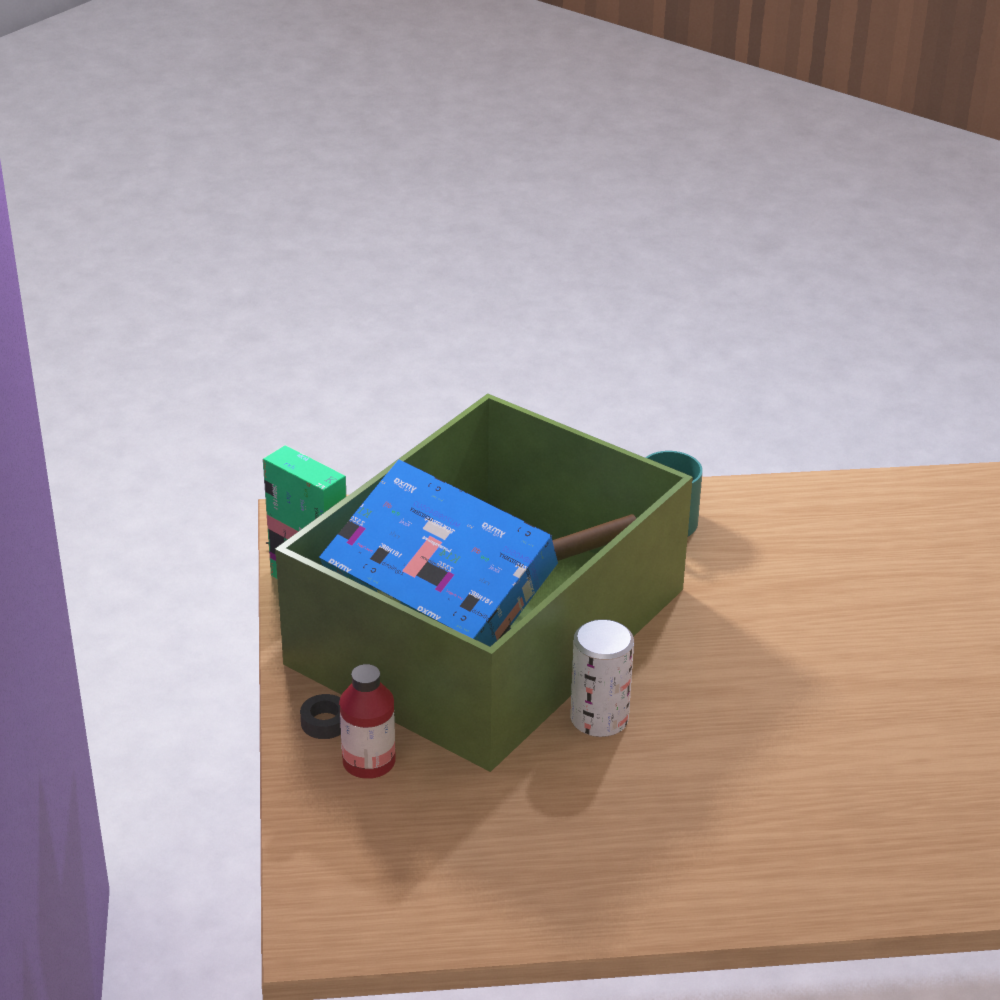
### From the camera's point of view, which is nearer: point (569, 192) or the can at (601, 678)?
The can at (601, 678)

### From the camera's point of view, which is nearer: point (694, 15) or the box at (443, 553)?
The box at (443, 553)

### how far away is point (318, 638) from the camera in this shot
2.25 metres

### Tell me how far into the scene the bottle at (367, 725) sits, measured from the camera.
2.12 metres

